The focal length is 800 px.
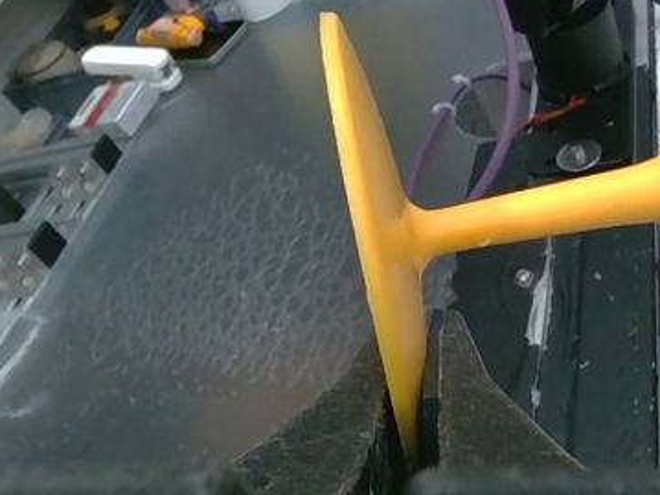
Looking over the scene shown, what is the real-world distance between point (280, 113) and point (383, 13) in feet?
0.499

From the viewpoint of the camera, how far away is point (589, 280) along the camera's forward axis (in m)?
0.444

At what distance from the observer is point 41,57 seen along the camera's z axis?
2735mm

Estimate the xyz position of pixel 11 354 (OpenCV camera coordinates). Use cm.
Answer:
(-24.1, 8.2, 66.3)

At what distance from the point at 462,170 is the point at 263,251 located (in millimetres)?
159

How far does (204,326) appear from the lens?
0.576 metres

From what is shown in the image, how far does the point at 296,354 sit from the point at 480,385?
0.418 meters

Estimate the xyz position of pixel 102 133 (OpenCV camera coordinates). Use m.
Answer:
(-0.214, -0.110, 0.805)

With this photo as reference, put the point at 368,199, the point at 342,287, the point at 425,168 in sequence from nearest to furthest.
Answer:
the point at 368,199
the point at 342,287
the point at 425,168

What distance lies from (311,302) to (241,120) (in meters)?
0.277

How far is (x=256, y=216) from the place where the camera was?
64.1cm

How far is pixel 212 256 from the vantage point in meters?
0.630

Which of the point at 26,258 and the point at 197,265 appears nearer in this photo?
the point at 197,265

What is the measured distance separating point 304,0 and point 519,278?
0.526m

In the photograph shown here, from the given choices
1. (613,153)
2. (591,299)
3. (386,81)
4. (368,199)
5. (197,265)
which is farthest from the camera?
(386,81)

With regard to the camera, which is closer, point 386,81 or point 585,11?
point 585,11

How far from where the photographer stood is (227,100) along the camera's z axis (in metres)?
0.798

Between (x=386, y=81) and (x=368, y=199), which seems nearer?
(x=368, y=199)

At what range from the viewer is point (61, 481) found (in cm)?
3.7

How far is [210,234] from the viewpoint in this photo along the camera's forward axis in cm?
65.1

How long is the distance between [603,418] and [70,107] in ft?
8.203

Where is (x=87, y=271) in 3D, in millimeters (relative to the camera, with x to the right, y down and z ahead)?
(-195, 19, 696)

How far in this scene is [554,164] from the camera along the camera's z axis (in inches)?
20.29
